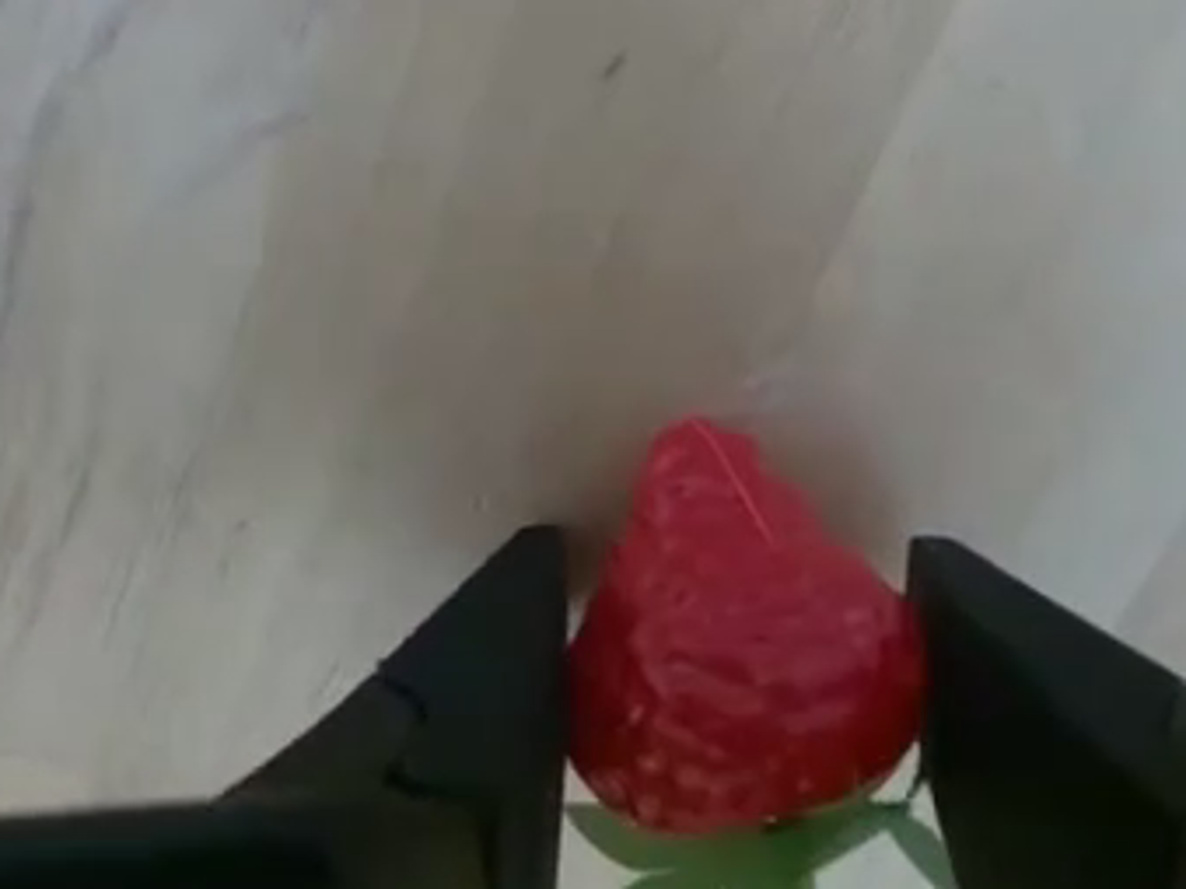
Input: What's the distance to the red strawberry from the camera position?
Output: 8.9 centimeters.
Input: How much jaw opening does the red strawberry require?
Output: 2.8 centimeters.
